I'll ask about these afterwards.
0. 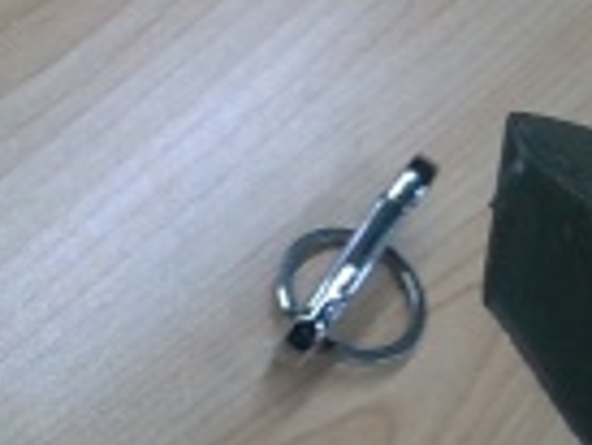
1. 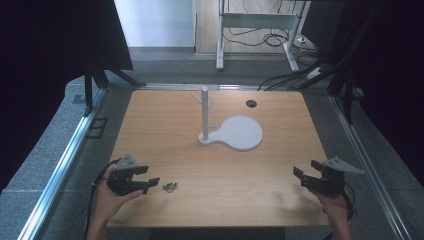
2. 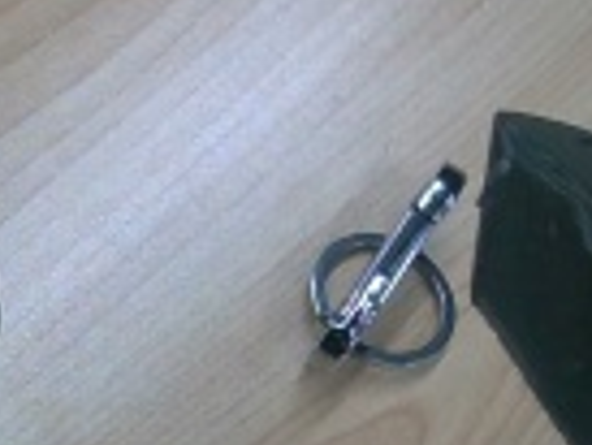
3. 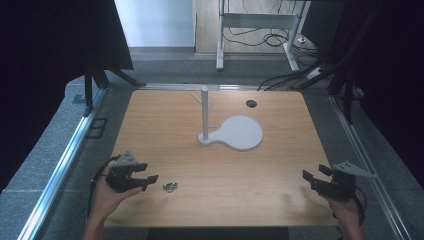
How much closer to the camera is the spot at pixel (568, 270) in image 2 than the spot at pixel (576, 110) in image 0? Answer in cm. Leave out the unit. 13.2
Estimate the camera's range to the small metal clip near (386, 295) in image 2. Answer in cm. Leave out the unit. 18.4
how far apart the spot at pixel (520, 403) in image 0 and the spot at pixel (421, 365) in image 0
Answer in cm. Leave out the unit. 2.1
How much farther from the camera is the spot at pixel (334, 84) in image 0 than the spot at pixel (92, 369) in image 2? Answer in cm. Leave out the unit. 3.4
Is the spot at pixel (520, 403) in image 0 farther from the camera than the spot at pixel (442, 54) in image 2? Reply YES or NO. NO.
